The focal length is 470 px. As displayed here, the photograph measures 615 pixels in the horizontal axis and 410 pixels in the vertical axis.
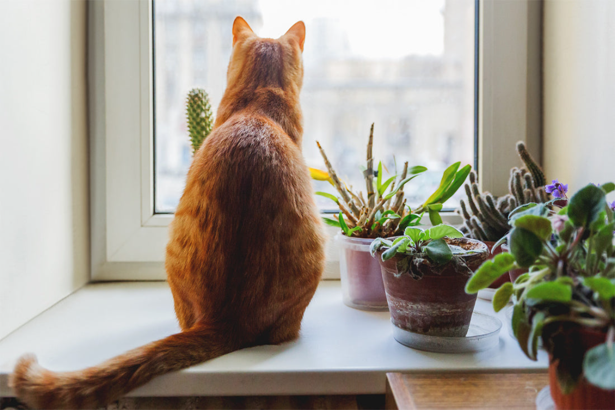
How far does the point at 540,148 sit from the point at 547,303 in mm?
707

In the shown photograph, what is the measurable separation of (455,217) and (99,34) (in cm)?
81

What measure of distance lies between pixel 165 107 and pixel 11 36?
0.36 m

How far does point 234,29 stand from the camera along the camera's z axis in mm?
833

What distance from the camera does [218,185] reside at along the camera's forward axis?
59 centimetres

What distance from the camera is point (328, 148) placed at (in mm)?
1020

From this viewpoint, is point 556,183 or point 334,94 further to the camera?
point 334,94

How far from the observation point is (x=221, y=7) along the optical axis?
3.25ft

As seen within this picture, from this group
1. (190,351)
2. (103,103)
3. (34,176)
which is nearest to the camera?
(190,351)

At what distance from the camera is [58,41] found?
0.79 m

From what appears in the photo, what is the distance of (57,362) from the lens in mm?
585

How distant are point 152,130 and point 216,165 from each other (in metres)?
0.41

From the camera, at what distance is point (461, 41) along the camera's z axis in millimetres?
1006

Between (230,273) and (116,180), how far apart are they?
46 cm

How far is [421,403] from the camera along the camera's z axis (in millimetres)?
472

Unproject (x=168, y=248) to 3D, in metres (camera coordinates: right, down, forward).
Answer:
(-0.19, 0.06, 0.65)

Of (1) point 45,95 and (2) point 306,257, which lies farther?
(1) point 45,95

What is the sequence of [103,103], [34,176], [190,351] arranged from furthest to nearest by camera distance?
[103,103]
[34,176]
[190,351]

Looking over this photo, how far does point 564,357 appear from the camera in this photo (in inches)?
15.0

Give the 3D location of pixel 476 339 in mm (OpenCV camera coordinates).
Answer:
(223, 177, 614)

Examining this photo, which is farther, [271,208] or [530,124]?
[530,124]

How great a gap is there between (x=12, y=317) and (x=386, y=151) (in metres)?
0.75

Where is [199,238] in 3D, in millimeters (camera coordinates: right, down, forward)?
(-139, 43, 598)
